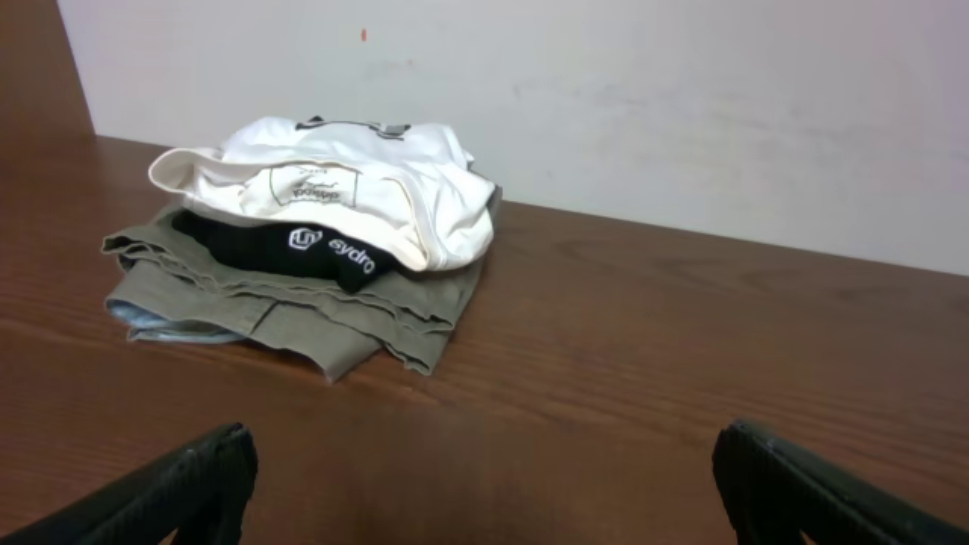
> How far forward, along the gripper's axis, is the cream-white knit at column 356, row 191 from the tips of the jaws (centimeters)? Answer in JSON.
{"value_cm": 26.2}
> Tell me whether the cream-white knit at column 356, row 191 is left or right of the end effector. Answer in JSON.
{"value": "left"}
